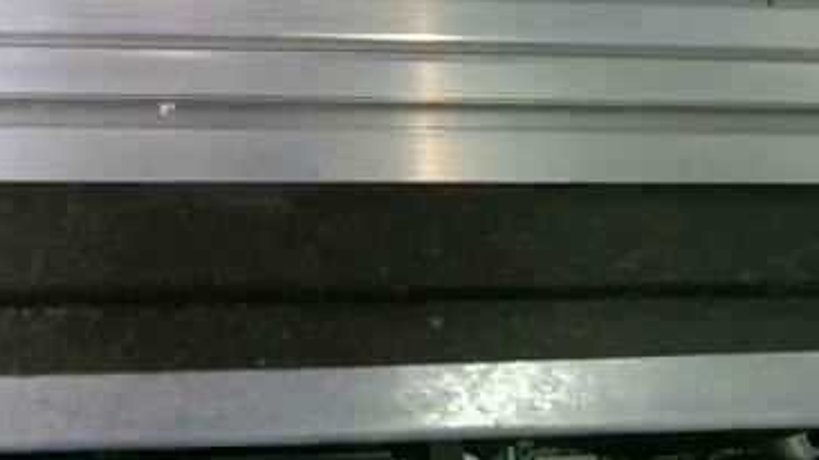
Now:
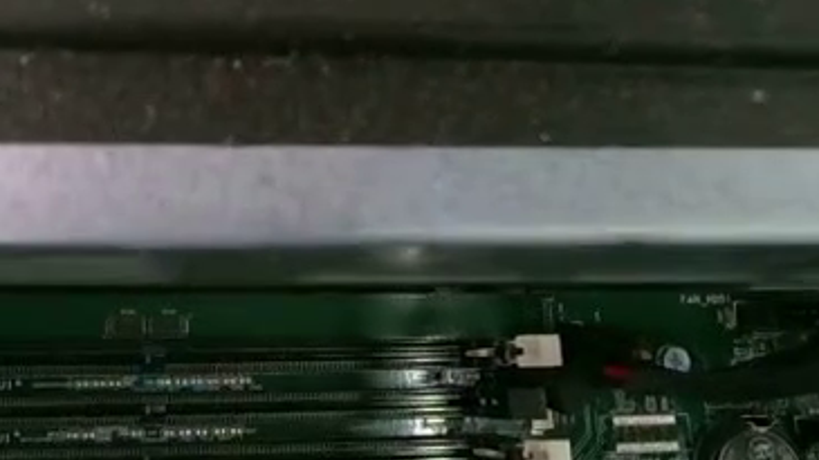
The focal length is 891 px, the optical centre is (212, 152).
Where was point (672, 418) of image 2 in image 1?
[592, 459]
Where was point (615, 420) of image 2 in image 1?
out of view
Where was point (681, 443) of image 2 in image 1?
out of view
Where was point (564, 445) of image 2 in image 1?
out of view
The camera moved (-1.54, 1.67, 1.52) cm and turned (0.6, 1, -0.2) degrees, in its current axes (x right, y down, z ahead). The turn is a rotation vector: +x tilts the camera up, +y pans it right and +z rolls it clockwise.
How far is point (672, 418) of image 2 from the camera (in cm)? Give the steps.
In image 1: (592, 459)
Lens distortion: small
Without the rotation = (592, 459) rotated by (-0.6, -1, 0.2) degrees = (574, 469)
Shift in x = 574 - 672 = -98 px
Pixels from centre = 574 - 212 = 362 px
Depth = (focal length × move right - pixels from centre × move ahead) / shift = (891 × (-1.54) - 362 × 1.52) / (-98) = (-1372.14 - 550.24) / (-98) = -1922.38 / (-98) = 19.6 cm
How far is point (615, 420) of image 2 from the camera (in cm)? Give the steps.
In image 1: out of view, so can't triangulate
Estimated depth ≈ 19.4 cm
